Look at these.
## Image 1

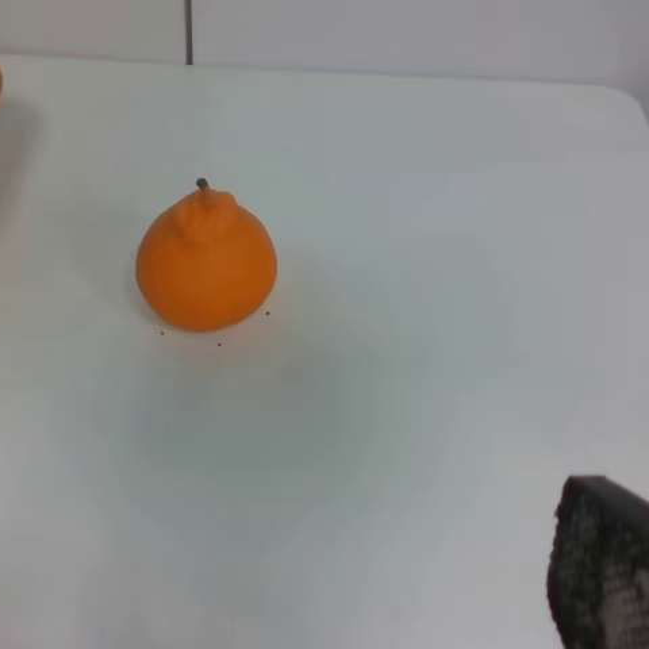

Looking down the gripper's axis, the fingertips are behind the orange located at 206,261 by 33cm.
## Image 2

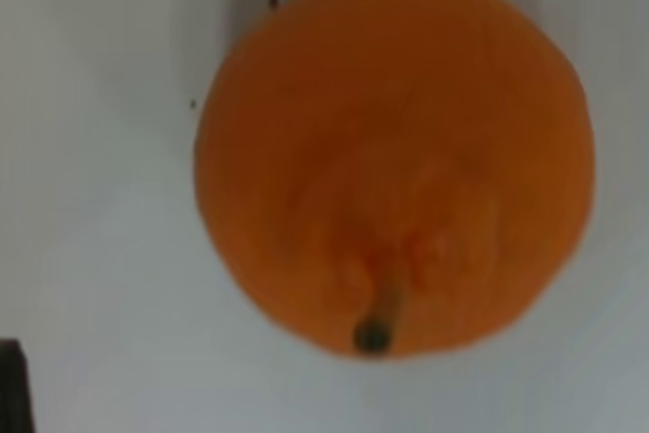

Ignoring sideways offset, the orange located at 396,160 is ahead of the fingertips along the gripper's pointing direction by 5cm.
